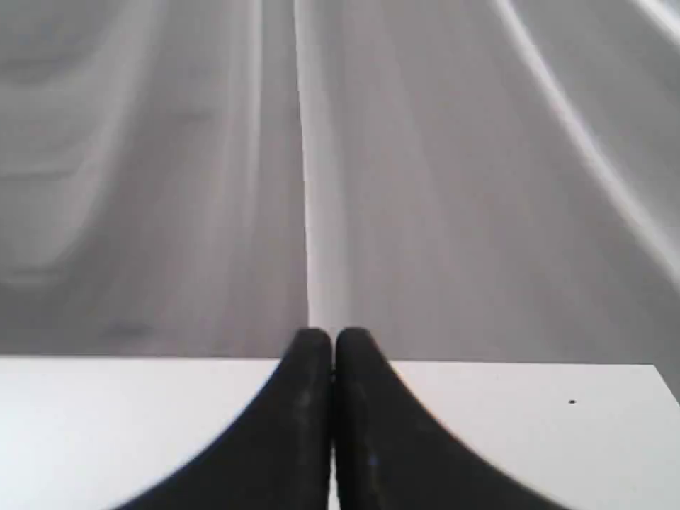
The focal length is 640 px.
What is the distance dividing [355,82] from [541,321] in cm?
43.2

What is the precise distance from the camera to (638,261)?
34.91 inches

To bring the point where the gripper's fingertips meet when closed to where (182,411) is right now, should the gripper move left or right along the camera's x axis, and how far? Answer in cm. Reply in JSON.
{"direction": "left", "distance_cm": 13.7}

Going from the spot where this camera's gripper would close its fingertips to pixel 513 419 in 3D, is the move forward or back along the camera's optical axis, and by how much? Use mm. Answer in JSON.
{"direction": "forward", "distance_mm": 438}

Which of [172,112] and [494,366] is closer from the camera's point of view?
[494,366]

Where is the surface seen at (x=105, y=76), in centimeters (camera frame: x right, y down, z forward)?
(-31.8, -24.2, 85.8)

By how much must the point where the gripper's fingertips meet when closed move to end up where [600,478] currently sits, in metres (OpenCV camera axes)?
(0.198, 0.145, 0.380)

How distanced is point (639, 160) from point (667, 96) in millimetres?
84

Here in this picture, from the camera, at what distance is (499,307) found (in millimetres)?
935

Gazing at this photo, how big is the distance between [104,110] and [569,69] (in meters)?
0.62

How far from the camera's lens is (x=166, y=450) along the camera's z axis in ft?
1.74

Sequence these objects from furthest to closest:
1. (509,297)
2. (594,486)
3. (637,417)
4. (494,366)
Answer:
1. (509,297)
2. (494,366)
3. (637,417)
4. (594,486)

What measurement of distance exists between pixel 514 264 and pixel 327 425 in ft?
2.79

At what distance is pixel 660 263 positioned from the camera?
0.88 m

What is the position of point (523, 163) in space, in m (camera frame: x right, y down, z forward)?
(0.242, -0.122, 0.851)

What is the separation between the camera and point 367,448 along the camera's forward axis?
7.6 centimetres

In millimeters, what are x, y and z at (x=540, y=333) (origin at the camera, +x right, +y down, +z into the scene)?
(289, 112, 942)

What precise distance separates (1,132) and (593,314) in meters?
0.88

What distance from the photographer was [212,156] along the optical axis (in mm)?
898

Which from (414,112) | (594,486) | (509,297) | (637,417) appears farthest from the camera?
(509,297)

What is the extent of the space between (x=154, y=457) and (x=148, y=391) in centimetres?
8.9

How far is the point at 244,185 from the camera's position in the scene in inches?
35.86

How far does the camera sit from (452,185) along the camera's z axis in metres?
0.87

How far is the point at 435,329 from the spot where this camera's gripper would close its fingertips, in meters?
0.85

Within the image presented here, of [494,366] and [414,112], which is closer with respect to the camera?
[494,366]

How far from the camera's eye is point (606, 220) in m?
0.87
